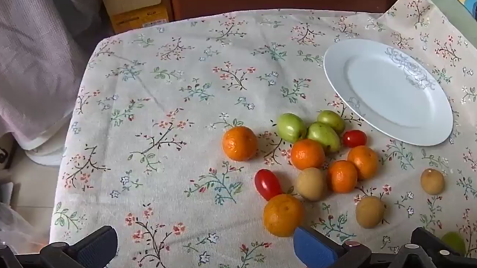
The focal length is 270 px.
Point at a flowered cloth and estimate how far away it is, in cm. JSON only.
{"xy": [145, 168], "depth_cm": 26.7}
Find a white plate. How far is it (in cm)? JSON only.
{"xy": [380, 82], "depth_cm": 30.6}
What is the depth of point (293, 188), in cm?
23.9
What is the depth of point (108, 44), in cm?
39.0
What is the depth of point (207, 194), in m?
0.244
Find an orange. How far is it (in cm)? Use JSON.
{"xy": [283, 213], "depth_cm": 20.0}
